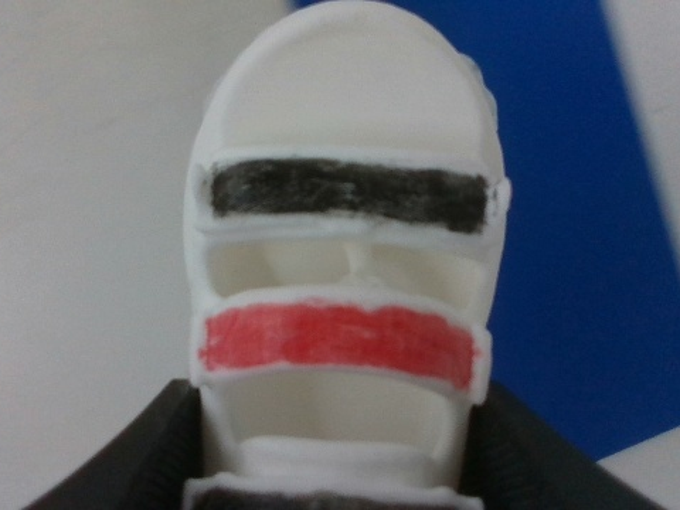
So how far away from us is the point at <67, 308> in this picture? Give it in centimetres. Answer in a sentence.
Looking through the camera, the point at <67, 308> is about 22.5cm away.

The point at <189, 434> is it farther from camera than the point at <27, 305>?
No.

how far away is the point at <51, 276> from the camera in this shot
Give it in centimetres. Answer in a sentence.
Looking through the camera, the point at <51, 276> is about 22.3cm away.

